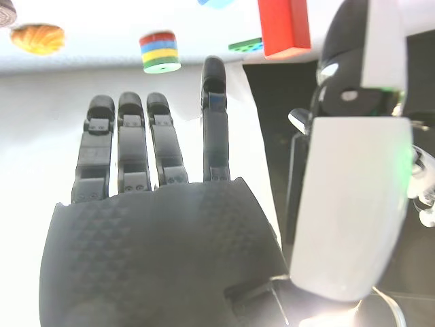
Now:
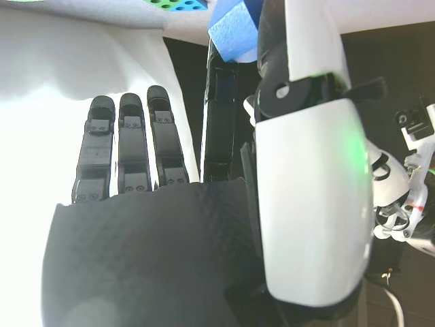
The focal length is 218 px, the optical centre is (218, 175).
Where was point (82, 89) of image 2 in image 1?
[187, 113]
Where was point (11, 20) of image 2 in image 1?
[146, 72]
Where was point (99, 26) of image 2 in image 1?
[197, 67]
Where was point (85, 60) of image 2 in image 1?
[188, 93]
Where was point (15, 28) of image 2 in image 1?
[148, 77]
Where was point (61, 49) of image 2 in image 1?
[174, 87]
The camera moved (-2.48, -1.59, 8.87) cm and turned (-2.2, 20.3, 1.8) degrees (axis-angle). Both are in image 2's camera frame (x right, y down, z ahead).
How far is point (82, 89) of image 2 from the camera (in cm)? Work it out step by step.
Match in image 1: (187, 113)
Lens distortion: too large to triangulate
Depth by eye ≈ 29.0 cm
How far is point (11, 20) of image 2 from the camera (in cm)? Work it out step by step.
Match in image 1: (146, 72)
Lens distortion: too large to triangulate
Depth by eye ≈ 25.2 cm
